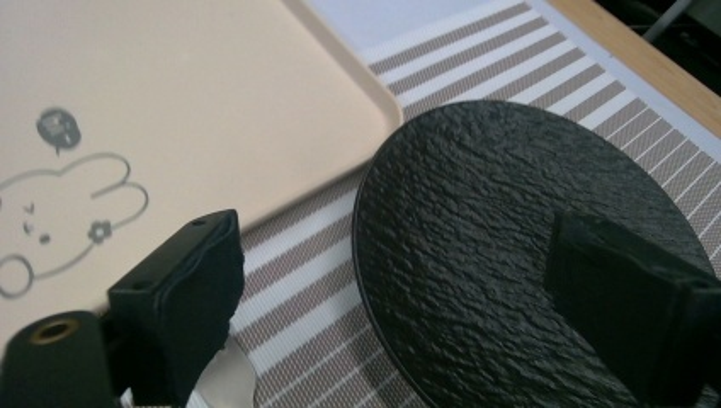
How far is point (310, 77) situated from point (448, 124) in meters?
0.101

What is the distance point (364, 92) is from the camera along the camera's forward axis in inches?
10.18

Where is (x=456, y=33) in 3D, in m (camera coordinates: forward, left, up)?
(0.313, -0.082, 0.145)

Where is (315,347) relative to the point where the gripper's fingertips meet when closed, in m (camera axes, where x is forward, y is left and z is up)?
(0.068, 0.031, -0.064)

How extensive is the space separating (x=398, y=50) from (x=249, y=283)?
0.692 ft

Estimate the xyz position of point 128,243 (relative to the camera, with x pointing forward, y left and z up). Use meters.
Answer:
(0.187, 0.118, -0.020)

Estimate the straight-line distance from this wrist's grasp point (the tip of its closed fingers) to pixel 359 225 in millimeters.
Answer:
78

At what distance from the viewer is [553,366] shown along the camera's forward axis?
0.600 feet

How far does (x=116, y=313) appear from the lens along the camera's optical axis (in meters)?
0.061

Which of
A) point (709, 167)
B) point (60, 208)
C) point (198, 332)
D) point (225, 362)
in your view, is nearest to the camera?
point (198, 332)

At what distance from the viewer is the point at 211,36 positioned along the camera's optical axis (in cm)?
26.2

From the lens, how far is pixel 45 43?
23.5 cm

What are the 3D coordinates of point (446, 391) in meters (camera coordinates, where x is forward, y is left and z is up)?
(0.163, -0.038, -0.083)

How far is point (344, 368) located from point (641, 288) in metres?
0.142

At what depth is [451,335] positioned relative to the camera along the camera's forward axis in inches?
7.11

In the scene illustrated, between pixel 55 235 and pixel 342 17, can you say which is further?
pixel 342 17

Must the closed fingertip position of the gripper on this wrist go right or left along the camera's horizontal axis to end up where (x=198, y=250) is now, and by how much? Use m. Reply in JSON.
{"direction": "left", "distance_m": 0.042}

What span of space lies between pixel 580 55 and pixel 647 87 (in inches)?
2.53

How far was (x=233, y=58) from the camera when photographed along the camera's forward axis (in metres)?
0.256

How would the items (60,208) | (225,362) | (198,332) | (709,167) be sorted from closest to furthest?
(198,332), (225,362), (60,208), (709,167)

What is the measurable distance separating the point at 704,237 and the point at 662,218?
60mm

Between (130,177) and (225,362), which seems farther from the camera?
(130,177)

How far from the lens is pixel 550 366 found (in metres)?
0.183

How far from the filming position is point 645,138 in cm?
29.1

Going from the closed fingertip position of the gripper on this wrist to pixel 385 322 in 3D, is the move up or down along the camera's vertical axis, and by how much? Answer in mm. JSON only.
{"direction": "down", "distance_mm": 48}

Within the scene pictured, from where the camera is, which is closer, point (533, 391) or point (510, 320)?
point (533, 391)

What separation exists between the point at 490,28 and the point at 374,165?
207 mm
